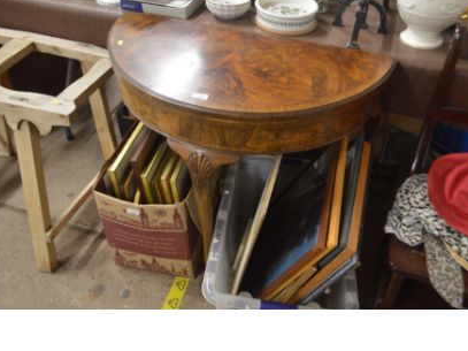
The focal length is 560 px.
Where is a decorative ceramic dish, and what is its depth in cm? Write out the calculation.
Pixel: (286, 14)
Endpoints: (256, 10), (314, 16)
Size in pixels = √((314 - 256)² + (16 - 10)²) = 58 px
Physical size ≈ 17.9 cm
Distance from the camera = focal length · physical size / size in pixels = 560 · 17.9 / 58 = 172.8 cm
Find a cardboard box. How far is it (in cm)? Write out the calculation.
Pixel: (148, 233)
Endpoints: (93, 193), (197, 265)
Size in pixels = √((197 - 93)² + (265 - 193)²) = 126 px
Physical size ≈ 41.9 cm
Distance from the camera = focal length · physical size / size in pixels = 560 · 41.9 / 126 = 186.2 cm
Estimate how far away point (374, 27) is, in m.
1.78
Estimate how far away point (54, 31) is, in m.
2.07
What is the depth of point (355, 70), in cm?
156.5
